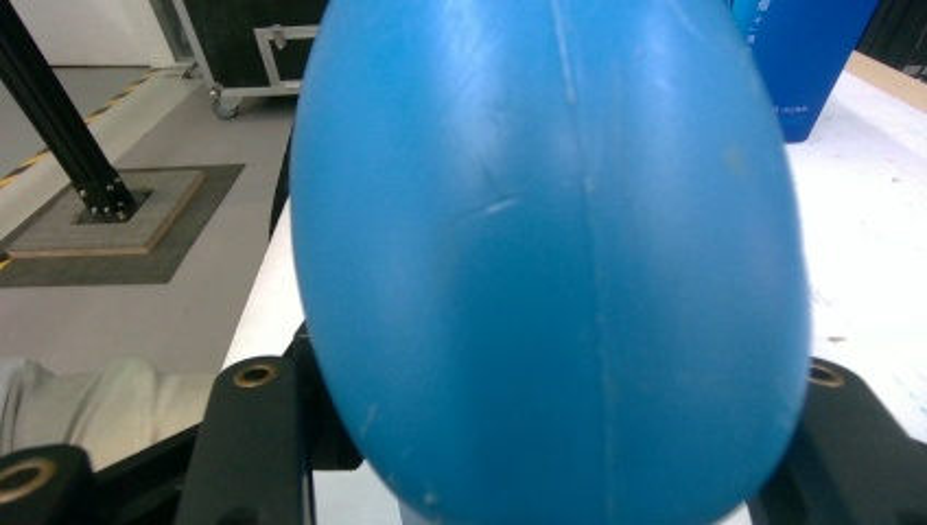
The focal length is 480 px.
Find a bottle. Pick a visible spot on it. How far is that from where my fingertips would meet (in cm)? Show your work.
Where the fingertips would meet: pixel (500, 289), depth: about 11.2 cm
Bottle: pixel (549, 237), depth: about 5.3 cm
Ahead = object depth - fingertip depth = 5.3 - 11.2 = -5.9 cm
Right of the fingertips: about 0.1 cm
Down from the fingertips: about -0.9 cm
Straight-line distance = sqrt(ahead^2 + right^2 + down^2) = sqrt((-5.9)^2 + 0.1^2 + (-0.9)^2) = 6.0 cm
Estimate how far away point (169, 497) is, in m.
0.07
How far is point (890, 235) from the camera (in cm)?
27.2
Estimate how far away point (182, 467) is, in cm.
7.8
